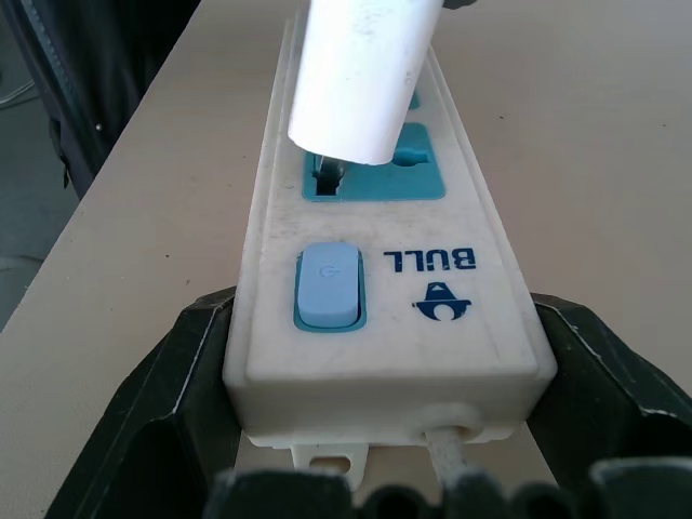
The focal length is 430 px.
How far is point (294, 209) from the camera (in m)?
0.095
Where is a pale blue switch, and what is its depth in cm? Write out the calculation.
Position in the image: (328, 276)
Opposite edges: (298, 285), (358, 285)
Span in the image = 358 - 298 = 60 px
True span ≈ 1.1 cm
Depth = focal length * true span / span in the image = 430 * 1.1 / 60 = 7.9 cm
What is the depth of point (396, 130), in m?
0.088
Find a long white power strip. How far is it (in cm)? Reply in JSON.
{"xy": [443, 346], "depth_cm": 7.2}
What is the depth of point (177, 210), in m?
0.159
